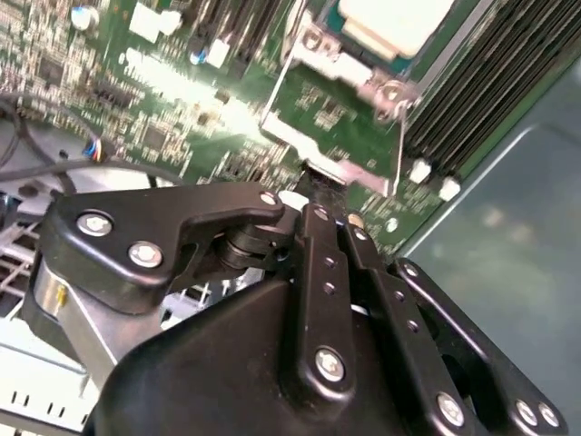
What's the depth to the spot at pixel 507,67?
Around 17.1 cm.
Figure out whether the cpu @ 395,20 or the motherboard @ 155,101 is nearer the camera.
The cpu.
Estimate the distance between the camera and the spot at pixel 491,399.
Around 8.4 cm.
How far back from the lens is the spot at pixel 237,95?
Around 18.5 cm.
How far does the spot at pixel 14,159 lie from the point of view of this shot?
Around 19.9 cm.
